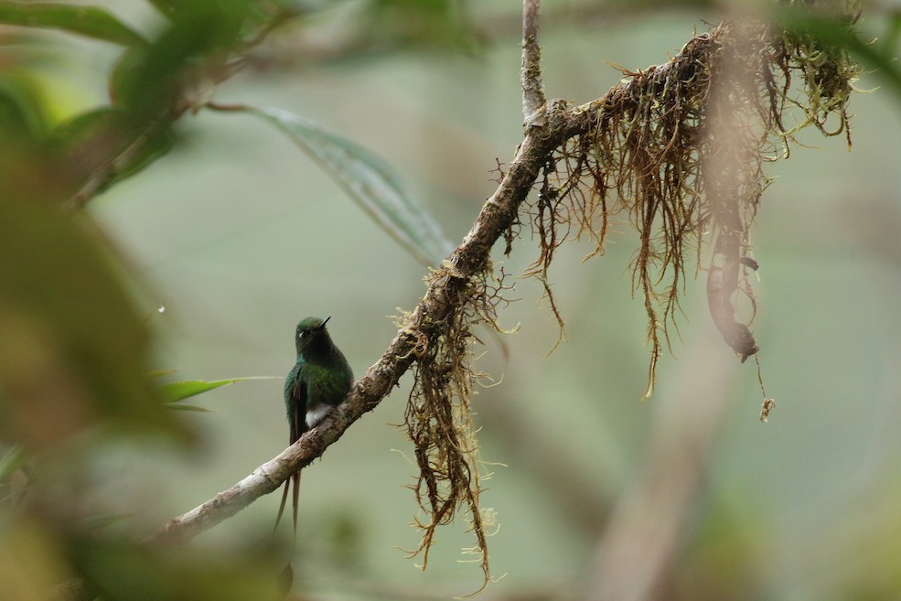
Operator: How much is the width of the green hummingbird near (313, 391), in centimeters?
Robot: 2.9
